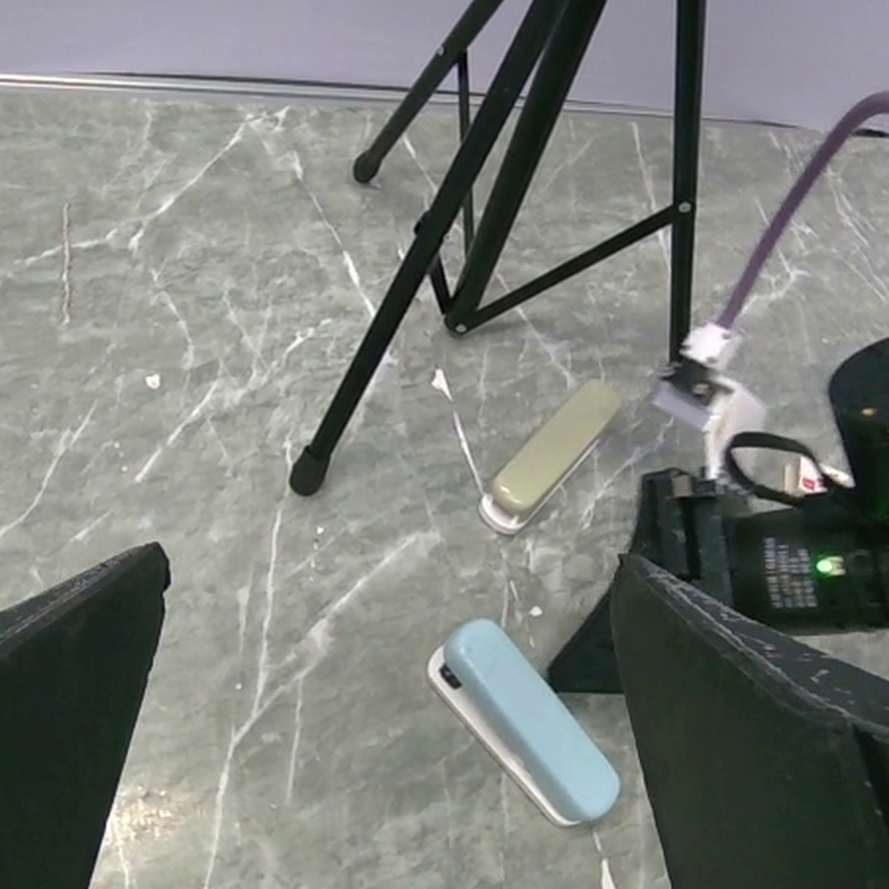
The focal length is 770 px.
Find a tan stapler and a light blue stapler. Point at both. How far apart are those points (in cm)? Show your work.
Tan stapler: pixel (554, 456), depth ≈ 43.4 cm
Light blue stapler: pixel (528, 723), depth ≈ 35.1 cm
Difference across the image ≈ 12.7 cm
Depth difference = 43.4 - 35.1 = 8.3 cm
Distance = √(difference across the image² + depth difference²) = √(12.7² + 8.3²) = 15.2 cm
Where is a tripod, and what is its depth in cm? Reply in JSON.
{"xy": [509, 207], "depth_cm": 43.1}
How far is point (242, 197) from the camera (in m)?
0.547
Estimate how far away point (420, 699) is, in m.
0.387
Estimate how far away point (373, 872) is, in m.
0.342
